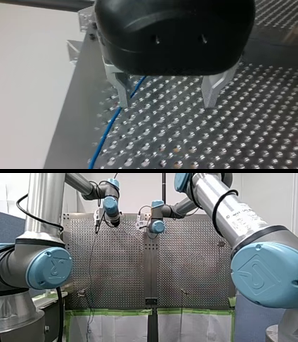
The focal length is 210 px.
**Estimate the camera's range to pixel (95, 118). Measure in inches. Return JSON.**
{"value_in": 11.0}

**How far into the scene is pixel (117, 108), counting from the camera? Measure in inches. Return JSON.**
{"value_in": 11.5}

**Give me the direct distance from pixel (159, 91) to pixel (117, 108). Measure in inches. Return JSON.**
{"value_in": 2.8}

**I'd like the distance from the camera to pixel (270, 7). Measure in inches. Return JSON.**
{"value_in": 21.4}

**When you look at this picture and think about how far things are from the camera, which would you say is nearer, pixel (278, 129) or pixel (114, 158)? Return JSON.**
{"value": "pixel (114, 158)"}

